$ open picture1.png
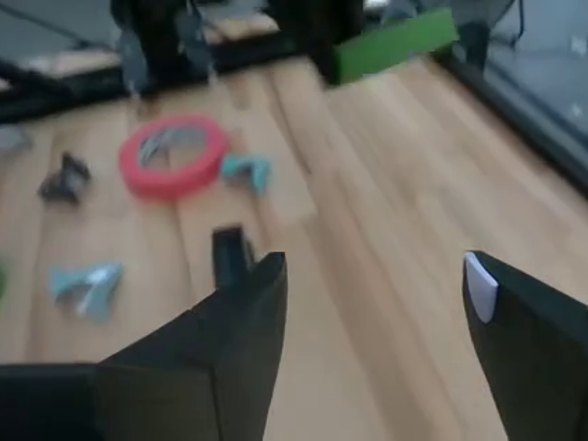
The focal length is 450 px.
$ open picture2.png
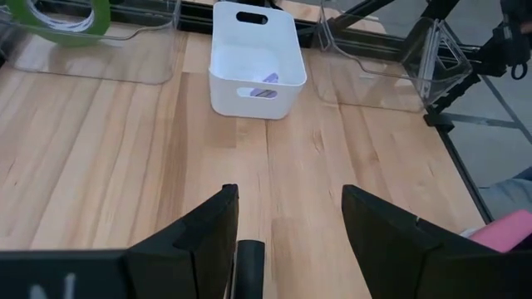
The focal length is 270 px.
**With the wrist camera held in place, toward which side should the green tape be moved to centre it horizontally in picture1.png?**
left

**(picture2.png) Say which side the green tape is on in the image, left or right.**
left

